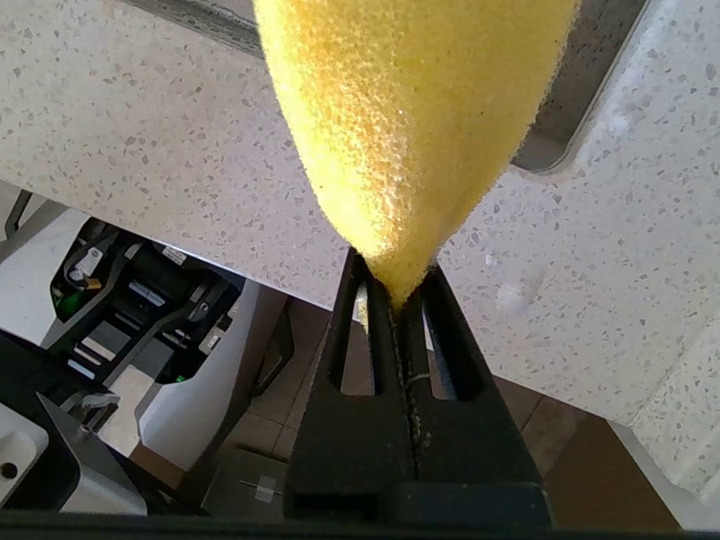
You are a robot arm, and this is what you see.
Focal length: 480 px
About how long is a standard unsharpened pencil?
A standard unsharpened pencil is about 19 centimetres long.

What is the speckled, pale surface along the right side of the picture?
It is a countertop.

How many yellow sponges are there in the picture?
Just one.

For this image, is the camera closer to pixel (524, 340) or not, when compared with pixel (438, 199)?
No

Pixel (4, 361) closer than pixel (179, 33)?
No

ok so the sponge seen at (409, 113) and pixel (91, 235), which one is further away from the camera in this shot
Pixel (91, 235)

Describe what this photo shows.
A black gripper pinches a yellow sponge over a speckled countertop by a sink, with part of a white and black machine visible below on the left.

